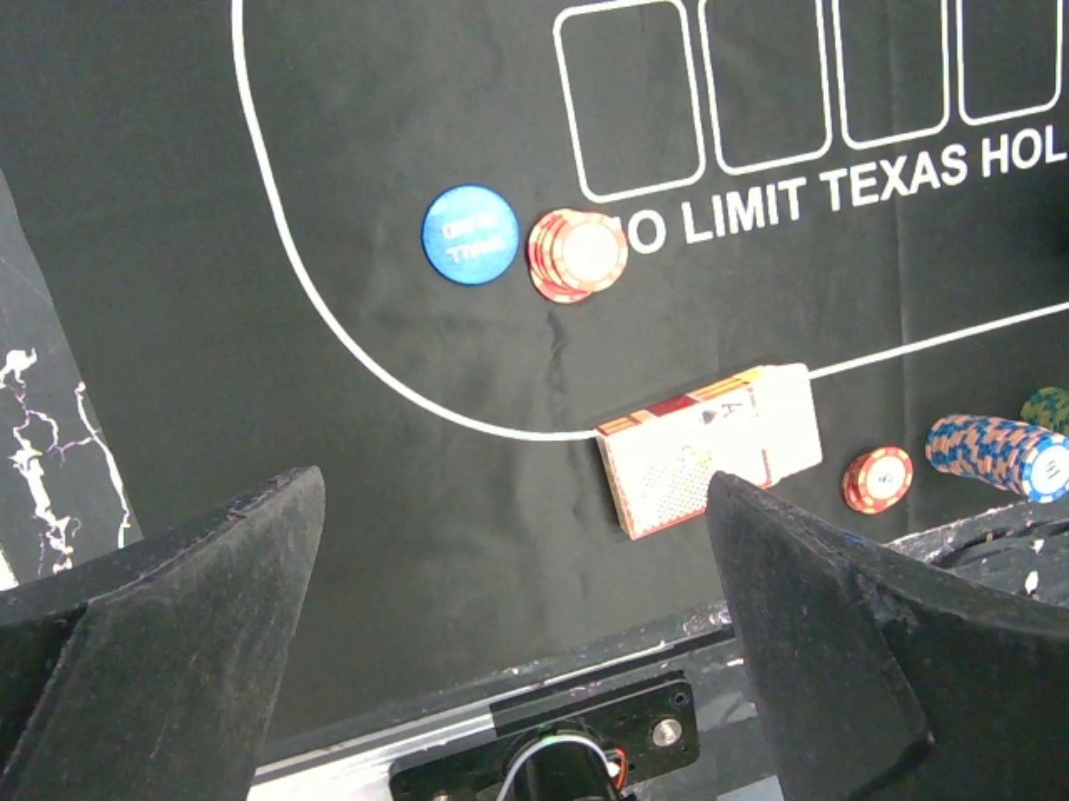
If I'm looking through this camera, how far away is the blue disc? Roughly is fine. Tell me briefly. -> It's roughly 13 in from the lens.
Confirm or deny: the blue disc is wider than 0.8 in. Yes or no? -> yes
